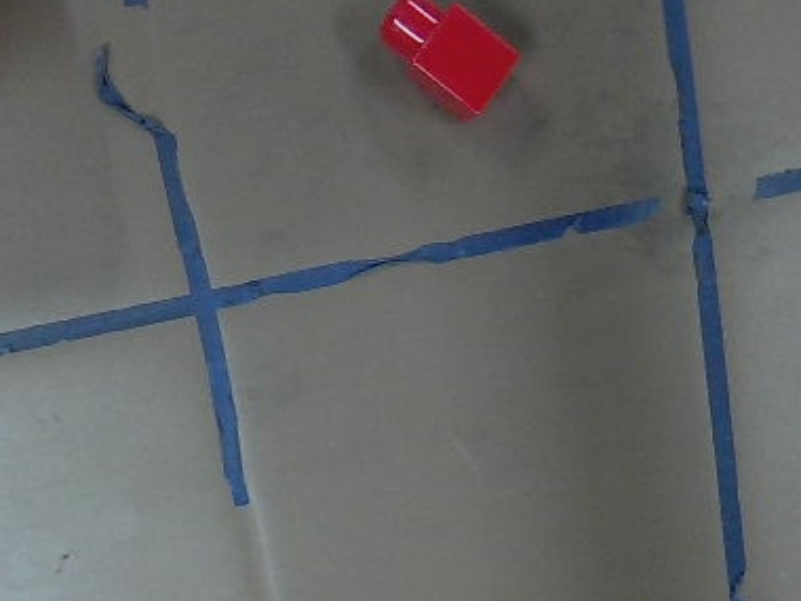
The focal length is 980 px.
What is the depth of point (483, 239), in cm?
46.5
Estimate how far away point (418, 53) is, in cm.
41.9
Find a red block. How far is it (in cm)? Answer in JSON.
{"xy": [460, 62], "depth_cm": 41.9}
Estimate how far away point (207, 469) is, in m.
0.48
